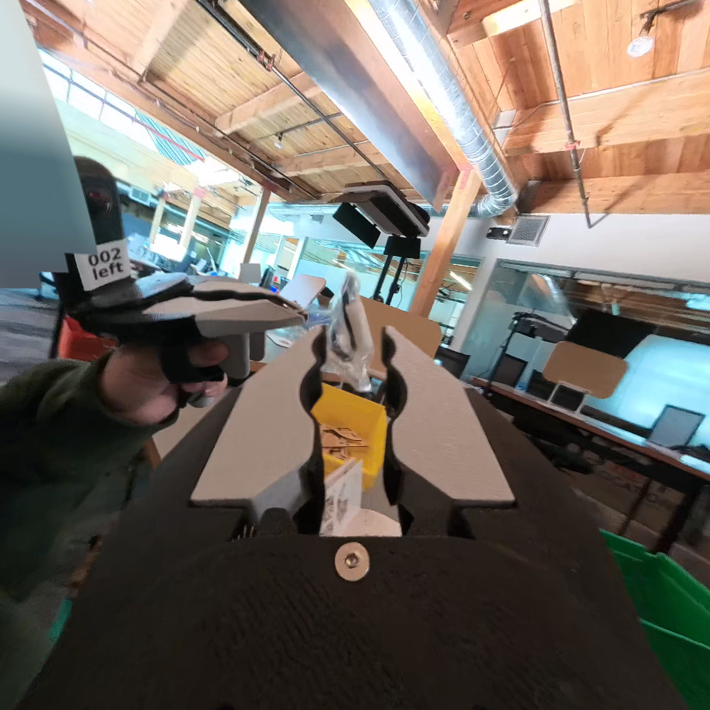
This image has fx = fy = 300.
Using depth, how far is the bag seen at (347, 338) from the printed sheet seen at (342, 495)? I need it in cm. Round it.
Answer: That's roughly 33 cm.
What is the depth value of the bag seen at (347, 338)? I need it in cm. Round it.
Answer: I'd say 17 cm.
depth from camera for the printed sheet seen at (342, 495)
I need it in cm. Round it.
Answer: Approximately 43 cm.
What margin of depth does the surface at (98, 133) have over the flat cut-outs seen at (343, 442)? I need it in cm. Round it.
Answer: I'd say 402 cm.
Nearer to camera: the surface at (614, 107), or the surface at (611, 415)?
Answer: The surface at (614, 107), I think.
Tell me the distance from the camera to the surface at (63, 567). I need it in cm. Round it.
Answer: Depth: 79 cm.
